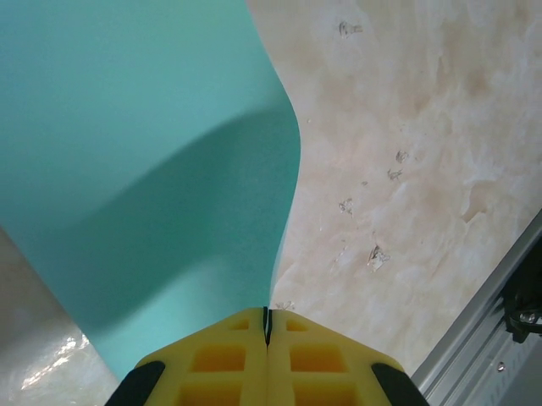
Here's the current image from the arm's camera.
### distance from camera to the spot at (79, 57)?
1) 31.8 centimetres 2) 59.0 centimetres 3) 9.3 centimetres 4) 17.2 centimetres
3)

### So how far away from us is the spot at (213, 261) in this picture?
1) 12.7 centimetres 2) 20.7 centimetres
1)

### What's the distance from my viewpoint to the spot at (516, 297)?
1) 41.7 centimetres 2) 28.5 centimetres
2)

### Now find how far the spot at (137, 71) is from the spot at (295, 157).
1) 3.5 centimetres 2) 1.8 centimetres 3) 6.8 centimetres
3)

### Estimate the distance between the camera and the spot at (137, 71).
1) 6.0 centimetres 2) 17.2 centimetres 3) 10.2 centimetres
3)

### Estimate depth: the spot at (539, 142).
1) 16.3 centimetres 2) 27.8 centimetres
2)

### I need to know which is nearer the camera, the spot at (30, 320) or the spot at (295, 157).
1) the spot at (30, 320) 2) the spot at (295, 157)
1)

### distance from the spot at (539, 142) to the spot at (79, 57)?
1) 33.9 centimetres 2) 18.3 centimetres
1)

